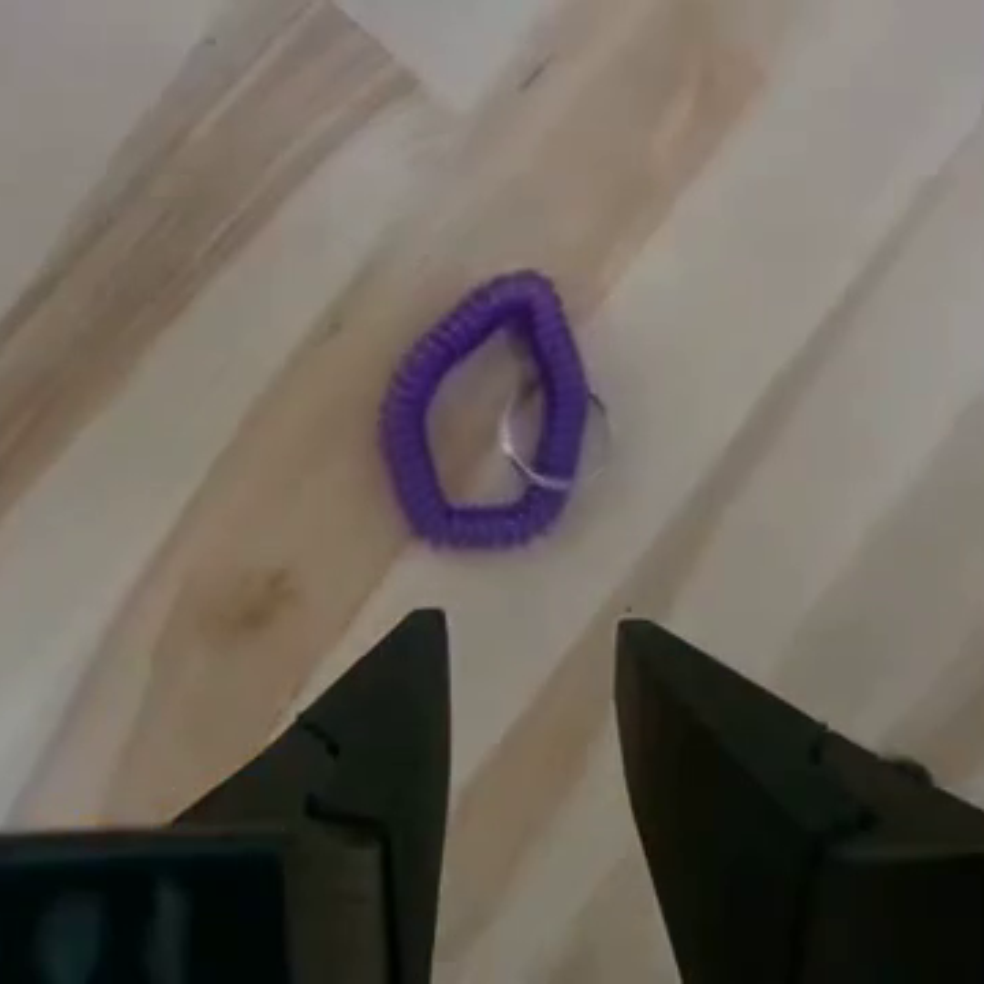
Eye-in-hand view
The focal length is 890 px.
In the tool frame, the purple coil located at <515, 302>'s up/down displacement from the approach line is 0.03m up.
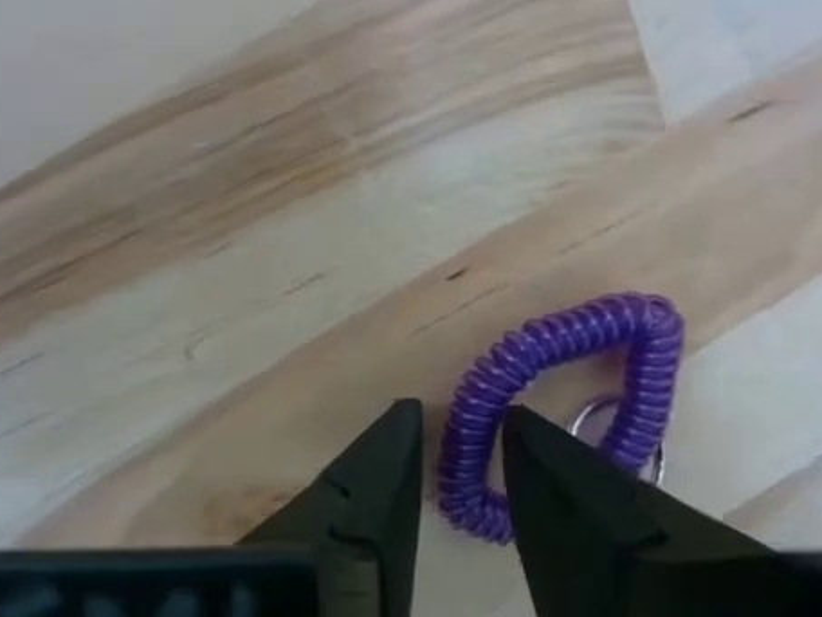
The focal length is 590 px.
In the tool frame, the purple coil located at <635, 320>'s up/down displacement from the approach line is 0.02m up.
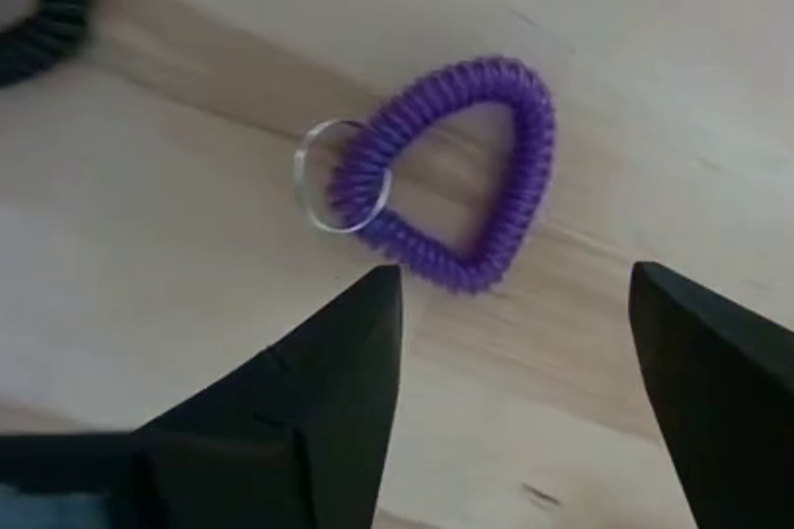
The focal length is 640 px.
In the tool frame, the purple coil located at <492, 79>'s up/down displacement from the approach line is 0.03m up.
